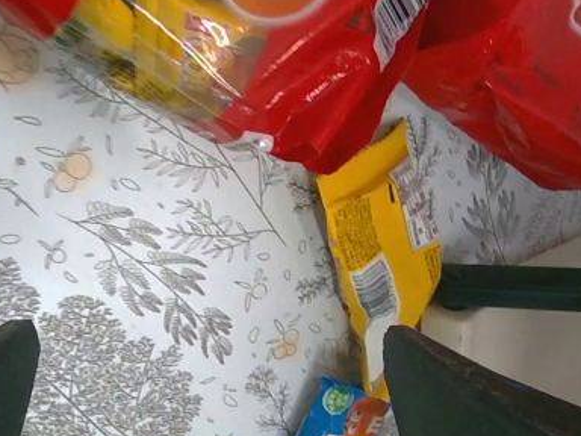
If the robot picked up the red glossy fruit-candy bag at pixel (x=556, y=32), would it need to carry it left or right to reach the yellow bag at pixel (x=382, y=227)?
Left
Which direction in the image, down or up, should the yellow bag at pixel (x=382, y=227) be moved toward the red glossy fruit-candy bag at pixel (x=556, y=32)?
Up
